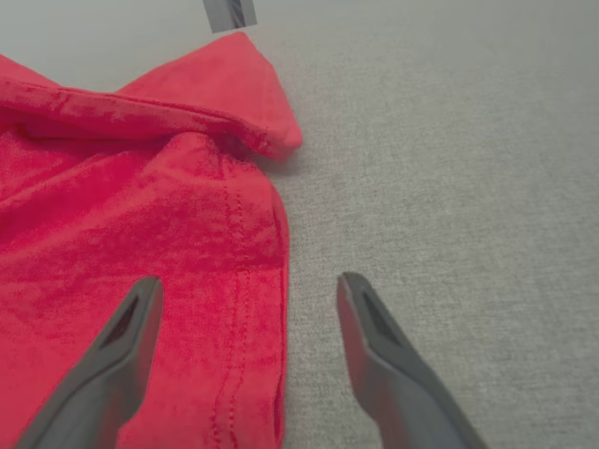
The distance from the camera to the spot at pixel x=403, y=6 minus the distance to the spot at pixel x=165, y=139 comes out to 0.141m.
The Euclidean distance from the spot at pixel x=500, y=34 to the spot at pixel x=250, y=143 measures 0.180m.
Relative to the spot at pixel x=250, y=143, the spot at pixel x=19, y=78 is further back by 0.028m.
The spot at pixel x=446, y=44 and the spot at pixel x=403, y=6 are 0.086m apart.
Seen from the camera, the spot at pixel x=446, y=44 lies at a depth of 0.265m.
Seen from the camera, the spot at pixel x=577, y=130 lies at a depth of 0.186m.
The distance of the spot at pixel x=19, y=78 from the spot at pixel x=165, y=139 is about 0.093m.
